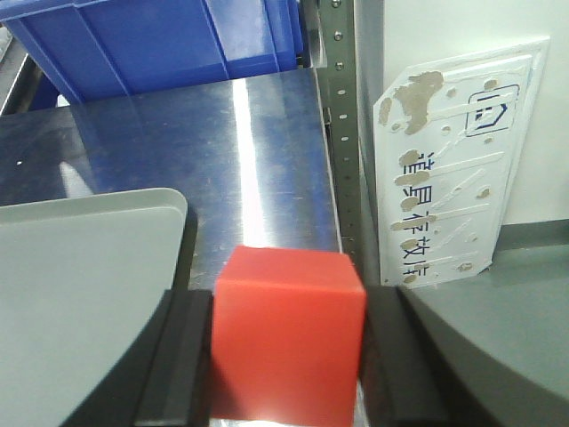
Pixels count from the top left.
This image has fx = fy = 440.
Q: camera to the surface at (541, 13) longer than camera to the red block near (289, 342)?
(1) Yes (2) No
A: 1
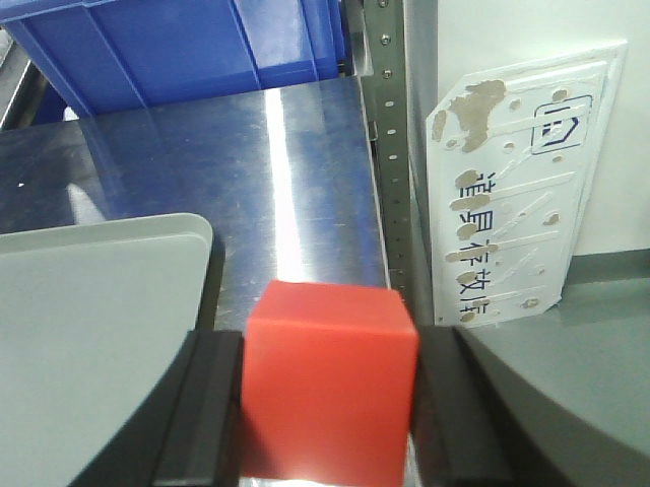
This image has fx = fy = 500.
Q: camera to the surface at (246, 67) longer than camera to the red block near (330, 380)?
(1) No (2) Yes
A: 2
